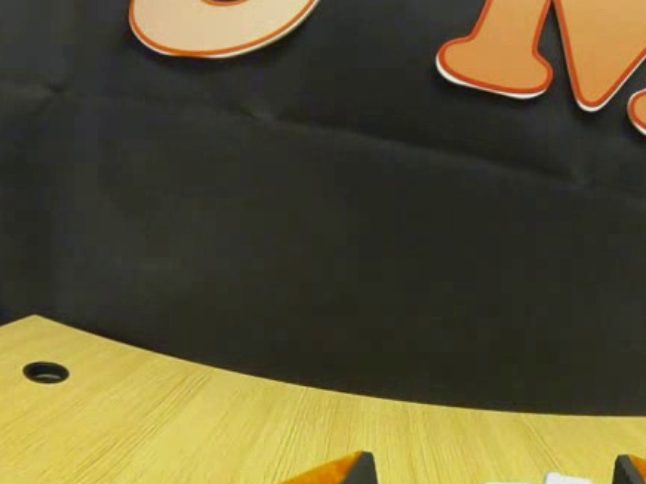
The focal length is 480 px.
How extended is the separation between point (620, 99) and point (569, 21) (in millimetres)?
113

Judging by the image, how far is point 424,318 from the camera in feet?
1.639

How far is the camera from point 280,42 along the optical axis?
0.467m

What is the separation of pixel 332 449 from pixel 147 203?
1.174ft

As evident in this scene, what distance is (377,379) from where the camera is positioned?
1.728 feet

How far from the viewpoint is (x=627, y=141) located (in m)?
0.416

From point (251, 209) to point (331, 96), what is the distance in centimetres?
15.5

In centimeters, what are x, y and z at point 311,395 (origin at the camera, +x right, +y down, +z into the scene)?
(-2.2, 19.8, 52.5)

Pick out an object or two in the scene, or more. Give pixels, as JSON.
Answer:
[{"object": "wooden desktop", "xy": [42, 453]}]

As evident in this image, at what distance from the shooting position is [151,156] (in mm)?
518

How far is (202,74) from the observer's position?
1.606ft

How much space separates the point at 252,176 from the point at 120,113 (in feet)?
0.663

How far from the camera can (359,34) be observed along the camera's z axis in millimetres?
450

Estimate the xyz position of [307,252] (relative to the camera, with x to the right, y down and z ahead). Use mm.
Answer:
(-17, 12, 506)

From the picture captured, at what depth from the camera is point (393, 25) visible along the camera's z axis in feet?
1.447
